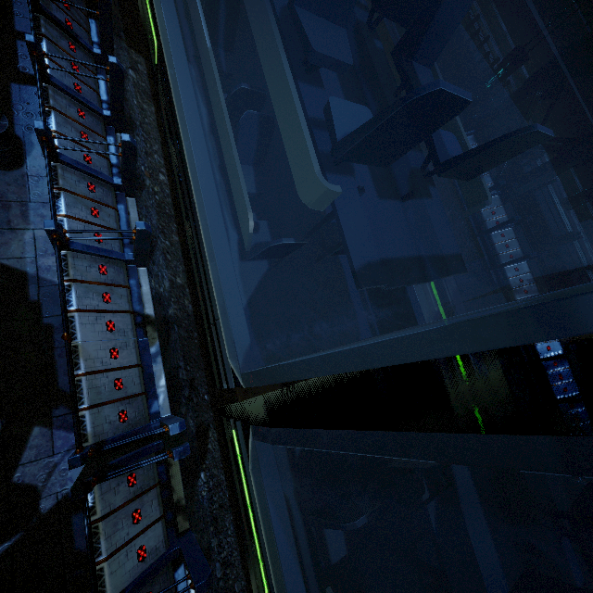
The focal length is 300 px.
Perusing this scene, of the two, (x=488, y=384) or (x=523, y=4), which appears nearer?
(x=488, y=384)

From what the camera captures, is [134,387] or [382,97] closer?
[382,97]

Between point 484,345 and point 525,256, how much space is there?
9.86 metres

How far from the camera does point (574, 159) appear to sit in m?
8.77

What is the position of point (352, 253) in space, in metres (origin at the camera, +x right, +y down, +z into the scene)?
(0.43, -0.33, 2.26)

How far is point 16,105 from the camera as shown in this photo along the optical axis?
437cm

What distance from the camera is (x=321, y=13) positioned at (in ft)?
7.80

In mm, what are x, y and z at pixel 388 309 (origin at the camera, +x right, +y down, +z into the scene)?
(1398, 190, 4496)

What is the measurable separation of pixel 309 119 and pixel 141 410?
378 centimetres

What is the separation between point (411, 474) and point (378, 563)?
110cm

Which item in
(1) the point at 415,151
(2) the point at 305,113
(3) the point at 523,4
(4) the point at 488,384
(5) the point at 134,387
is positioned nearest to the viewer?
(4) the point at 488,384

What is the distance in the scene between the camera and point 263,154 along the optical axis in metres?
3.88

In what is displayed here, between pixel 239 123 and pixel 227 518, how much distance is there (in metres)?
5.81

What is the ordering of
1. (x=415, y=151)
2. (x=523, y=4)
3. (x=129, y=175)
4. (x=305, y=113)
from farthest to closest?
(x=523, y=4), (x=129, y=175), (x=415, y=151), (x=305, y=113)

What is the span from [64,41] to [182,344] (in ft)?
16.1

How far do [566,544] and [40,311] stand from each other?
603cm

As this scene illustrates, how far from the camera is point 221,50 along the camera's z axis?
14.1ft

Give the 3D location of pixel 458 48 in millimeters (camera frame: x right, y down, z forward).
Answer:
(7319, -11220, 13422)

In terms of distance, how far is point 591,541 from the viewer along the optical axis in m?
2.13

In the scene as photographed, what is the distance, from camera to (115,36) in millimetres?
5883

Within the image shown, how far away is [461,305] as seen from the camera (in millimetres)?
9031

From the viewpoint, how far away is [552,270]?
11.5 m

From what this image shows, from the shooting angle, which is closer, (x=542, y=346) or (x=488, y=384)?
(x=488, y=384)
